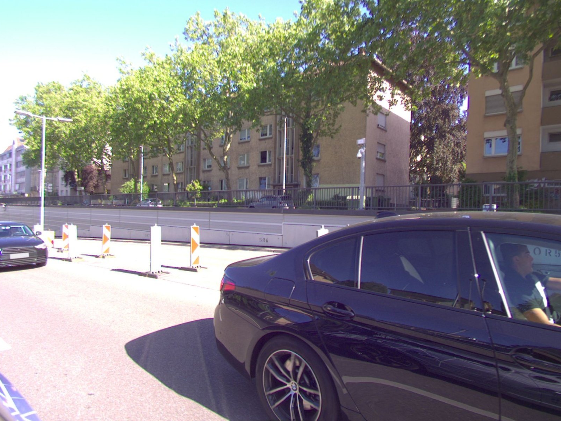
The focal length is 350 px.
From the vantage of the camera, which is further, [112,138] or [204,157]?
[204,157]

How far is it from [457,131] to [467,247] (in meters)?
45.1

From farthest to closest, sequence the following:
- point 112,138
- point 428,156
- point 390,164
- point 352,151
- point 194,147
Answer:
1. point 194,147
2. point 428,156
3. point 112,138
4. point 390,164
5. point 352,151

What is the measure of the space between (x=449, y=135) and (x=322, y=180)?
19.6 m

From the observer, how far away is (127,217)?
93.0ft

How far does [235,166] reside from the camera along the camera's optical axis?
133 ft

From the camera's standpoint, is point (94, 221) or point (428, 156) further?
point (428, 156)

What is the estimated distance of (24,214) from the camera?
47513 millimetres

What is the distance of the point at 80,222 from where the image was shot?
3470cm

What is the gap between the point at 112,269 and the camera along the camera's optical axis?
33.1 ft

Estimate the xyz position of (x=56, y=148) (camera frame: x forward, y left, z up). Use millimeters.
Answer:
(49457, 31793, 8627)

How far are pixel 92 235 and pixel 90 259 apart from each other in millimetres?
22261

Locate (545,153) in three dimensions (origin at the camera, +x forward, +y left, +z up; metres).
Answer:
(21.78, -16.40, 3.41)

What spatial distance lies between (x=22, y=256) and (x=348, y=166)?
24944 mm

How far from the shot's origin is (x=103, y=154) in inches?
1783

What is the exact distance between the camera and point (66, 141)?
5028 centimetres

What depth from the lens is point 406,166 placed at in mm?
36634

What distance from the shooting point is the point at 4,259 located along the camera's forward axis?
34.0 ft

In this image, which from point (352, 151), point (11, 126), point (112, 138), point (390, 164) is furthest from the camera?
point (11, 126)

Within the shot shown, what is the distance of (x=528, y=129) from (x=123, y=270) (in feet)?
80.9

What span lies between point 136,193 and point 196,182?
769 centimetres

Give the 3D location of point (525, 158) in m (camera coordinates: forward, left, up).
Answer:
(22.44, -15.60, 3.24)

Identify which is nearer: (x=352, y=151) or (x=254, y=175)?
(x=352, y=151)
